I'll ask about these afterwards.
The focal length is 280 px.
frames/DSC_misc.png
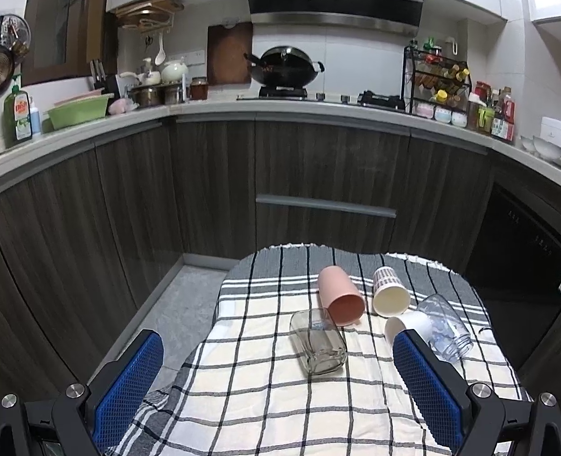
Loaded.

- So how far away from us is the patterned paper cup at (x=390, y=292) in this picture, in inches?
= 18.7
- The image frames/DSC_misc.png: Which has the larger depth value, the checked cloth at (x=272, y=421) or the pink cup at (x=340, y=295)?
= pink cup
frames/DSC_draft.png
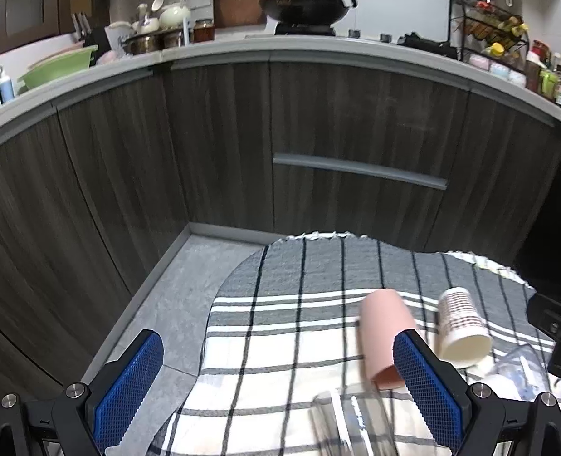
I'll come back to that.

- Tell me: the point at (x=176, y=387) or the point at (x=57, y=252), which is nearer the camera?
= point at (x=57, y=252)
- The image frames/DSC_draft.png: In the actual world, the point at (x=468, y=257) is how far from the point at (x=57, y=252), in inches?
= 35.9
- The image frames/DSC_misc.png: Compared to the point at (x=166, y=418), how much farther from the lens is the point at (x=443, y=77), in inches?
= 31.4
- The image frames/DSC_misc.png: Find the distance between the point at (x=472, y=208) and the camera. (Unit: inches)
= 39.4
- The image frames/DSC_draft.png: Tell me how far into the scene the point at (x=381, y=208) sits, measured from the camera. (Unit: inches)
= 36.4
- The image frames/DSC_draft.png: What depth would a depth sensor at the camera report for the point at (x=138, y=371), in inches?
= 3.1
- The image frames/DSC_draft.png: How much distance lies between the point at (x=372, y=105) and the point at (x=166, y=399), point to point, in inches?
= 41.9
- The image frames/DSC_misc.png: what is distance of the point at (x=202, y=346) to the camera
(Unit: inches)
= 16.5
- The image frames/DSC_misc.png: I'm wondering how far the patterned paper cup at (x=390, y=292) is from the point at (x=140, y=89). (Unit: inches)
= 64.5
